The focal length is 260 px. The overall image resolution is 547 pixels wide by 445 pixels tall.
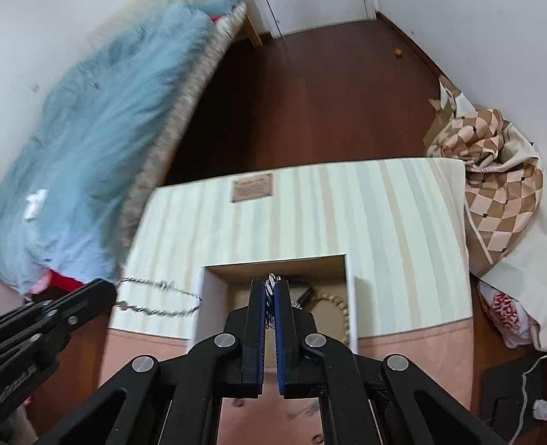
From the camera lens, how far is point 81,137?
62.4 cm

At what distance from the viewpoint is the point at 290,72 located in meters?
1.476

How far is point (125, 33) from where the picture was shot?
50.23 inches

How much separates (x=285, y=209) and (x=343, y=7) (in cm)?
219.5

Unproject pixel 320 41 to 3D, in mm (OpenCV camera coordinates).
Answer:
(360, -1352, 1625)

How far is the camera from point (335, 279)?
0.325 metres

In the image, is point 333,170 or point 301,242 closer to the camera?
point 301,242

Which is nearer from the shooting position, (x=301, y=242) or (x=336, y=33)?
(x=301, y=242)

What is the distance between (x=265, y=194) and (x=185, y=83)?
25.67 inches

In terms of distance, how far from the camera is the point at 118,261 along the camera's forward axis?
1.637ft

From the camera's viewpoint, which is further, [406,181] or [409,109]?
[409,109]

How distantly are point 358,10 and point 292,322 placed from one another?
2.461 metres

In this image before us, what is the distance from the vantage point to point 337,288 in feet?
1.045

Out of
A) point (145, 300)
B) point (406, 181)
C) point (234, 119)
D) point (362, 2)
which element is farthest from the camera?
point (362, 2)

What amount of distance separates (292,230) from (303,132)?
0.874m

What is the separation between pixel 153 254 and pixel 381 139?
0.949 metres

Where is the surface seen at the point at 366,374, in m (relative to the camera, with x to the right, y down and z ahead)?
(0.026, 0.043, 0.063)

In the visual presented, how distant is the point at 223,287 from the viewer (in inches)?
13.84

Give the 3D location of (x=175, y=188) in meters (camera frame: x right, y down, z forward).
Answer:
(-0.205, -0.071, 0.526)

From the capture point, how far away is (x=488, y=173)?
1.789ft

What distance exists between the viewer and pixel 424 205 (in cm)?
33.5

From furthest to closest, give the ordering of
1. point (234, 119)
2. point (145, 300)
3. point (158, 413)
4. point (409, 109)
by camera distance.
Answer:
point (234, 119), point (409, 109), point (145, 300), point (158, 413)

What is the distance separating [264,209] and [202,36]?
97.9 cm
